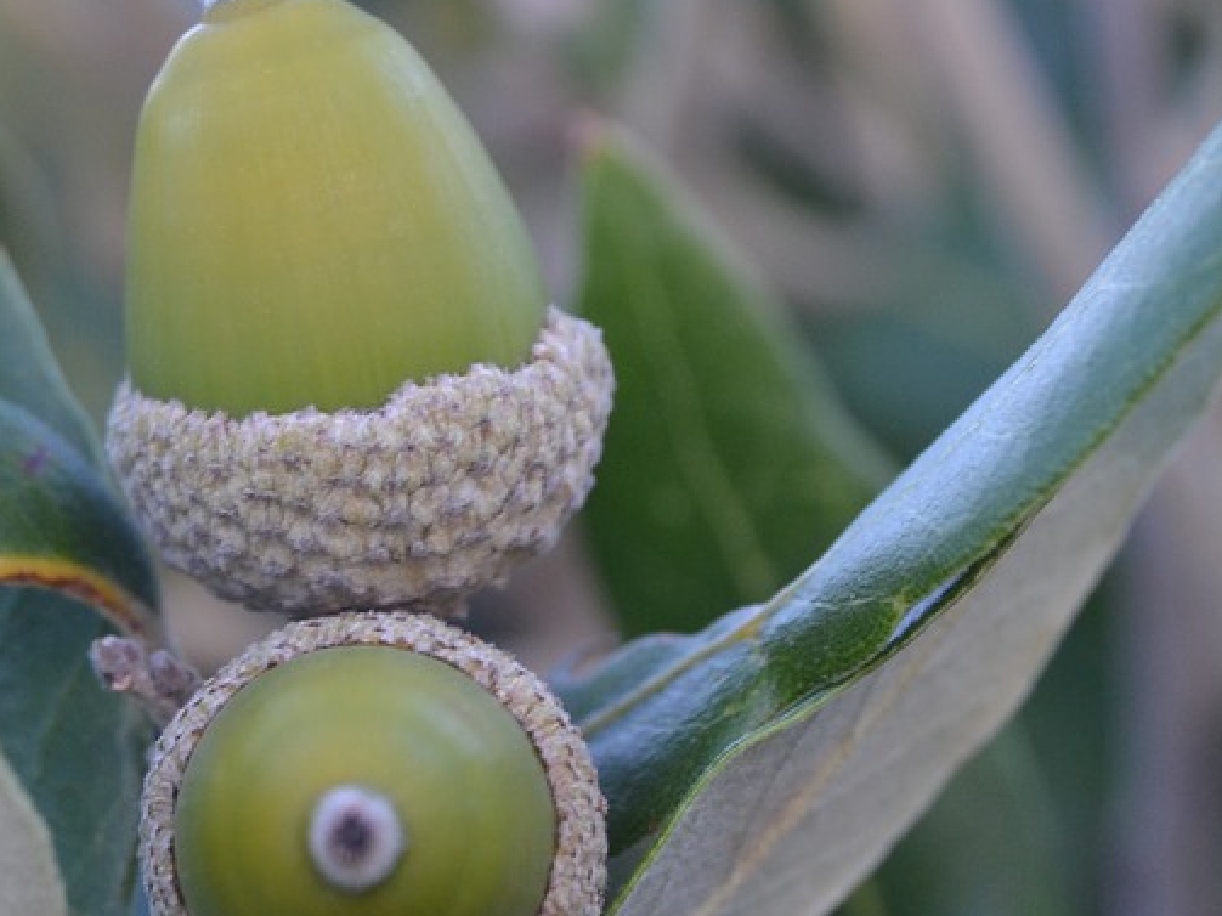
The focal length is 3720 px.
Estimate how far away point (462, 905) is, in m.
0.11
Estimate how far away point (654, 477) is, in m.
0.15
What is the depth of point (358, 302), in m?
0.12
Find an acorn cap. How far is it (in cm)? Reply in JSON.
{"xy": [375, 484], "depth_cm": 12.0}
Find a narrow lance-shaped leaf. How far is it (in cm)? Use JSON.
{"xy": [921, 608], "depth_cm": 11.1}
